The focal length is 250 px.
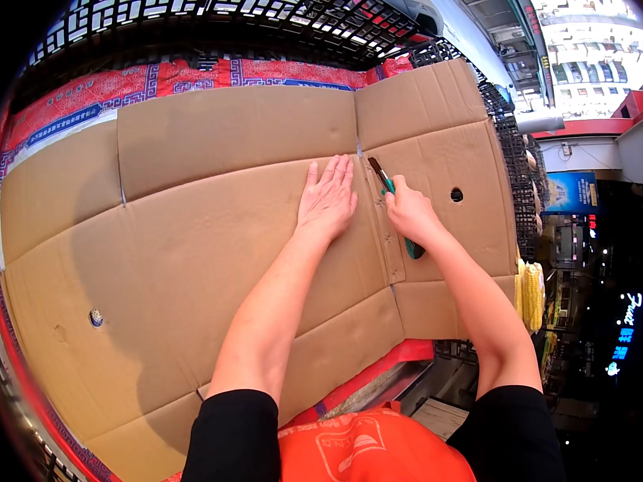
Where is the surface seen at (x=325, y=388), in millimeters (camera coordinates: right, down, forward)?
(2, 248, 364)

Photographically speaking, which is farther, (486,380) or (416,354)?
(416,354)

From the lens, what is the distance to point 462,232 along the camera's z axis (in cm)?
36.9

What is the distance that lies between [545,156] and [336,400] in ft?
10.055

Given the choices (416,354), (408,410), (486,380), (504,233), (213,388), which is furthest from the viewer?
(408,410)

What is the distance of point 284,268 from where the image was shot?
0.289 m

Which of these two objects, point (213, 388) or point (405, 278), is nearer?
point (213, 388)

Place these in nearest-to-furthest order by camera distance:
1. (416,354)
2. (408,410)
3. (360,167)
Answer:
(360,167)
(416,354)
(408,410)

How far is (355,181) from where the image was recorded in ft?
1.418

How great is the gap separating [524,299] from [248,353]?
2.000ft

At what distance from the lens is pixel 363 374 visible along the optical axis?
0.429 metres

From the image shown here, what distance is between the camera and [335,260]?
0.405 metres

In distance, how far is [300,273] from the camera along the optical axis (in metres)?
0.296

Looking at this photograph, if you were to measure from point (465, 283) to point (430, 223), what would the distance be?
0.093 m

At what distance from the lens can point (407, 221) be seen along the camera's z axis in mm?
326

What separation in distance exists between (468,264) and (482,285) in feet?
0.113

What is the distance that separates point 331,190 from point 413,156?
157 mm

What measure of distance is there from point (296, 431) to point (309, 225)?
0.270m

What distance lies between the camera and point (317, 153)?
390 millimetres

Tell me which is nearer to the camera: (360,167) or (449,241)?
(449,241)

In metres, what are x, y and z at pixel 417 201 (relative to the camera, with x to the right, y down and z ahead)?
(0.135, -0.057, 0.331)

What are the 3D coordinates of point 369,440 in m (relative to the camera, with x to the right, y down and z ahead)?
(0.039, 0.183, 0.169)

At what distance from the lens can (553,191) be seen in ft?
6.001
